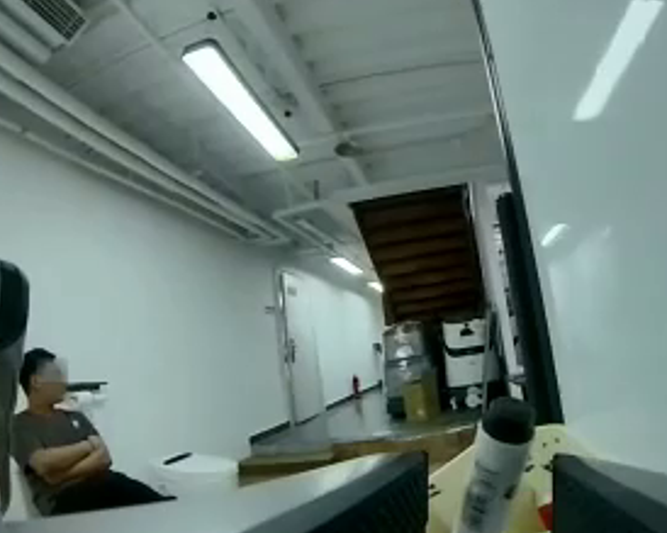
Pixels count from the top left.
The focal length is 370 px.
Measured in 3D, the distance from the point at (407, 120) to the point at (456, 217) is 1427 mm.
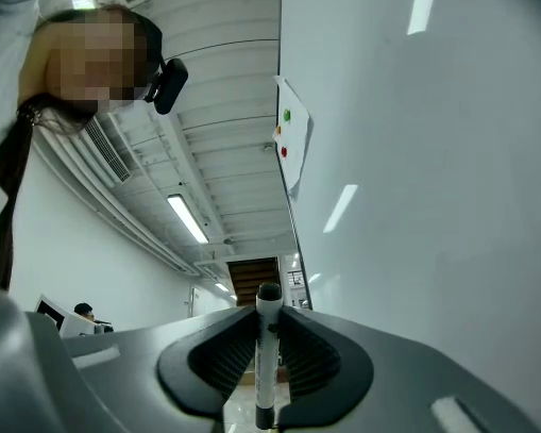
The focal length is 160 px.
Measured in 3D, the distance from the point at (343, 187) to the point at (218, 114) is 1445 mm.
